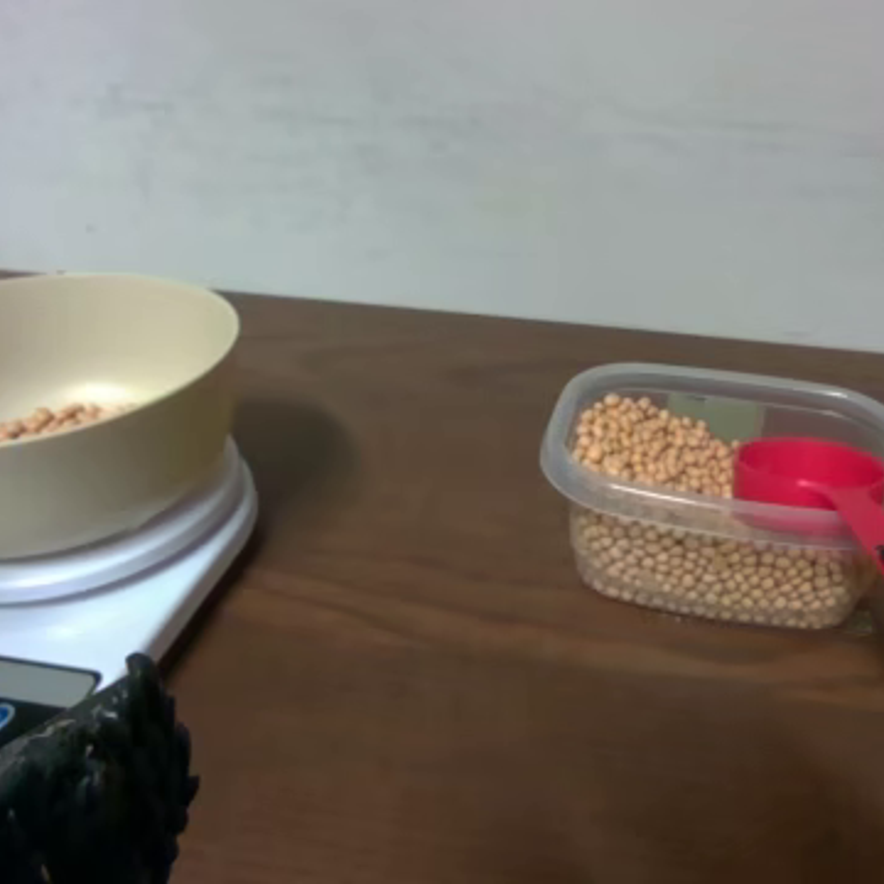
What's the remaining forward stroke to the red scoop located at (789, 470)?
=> 250 mm in the pointing direction.
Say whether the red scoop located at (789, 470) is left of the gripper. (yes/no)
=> no
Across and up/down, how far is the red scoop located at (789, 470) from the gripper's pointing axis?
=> You'd move 106 mm right and 91 mm down.
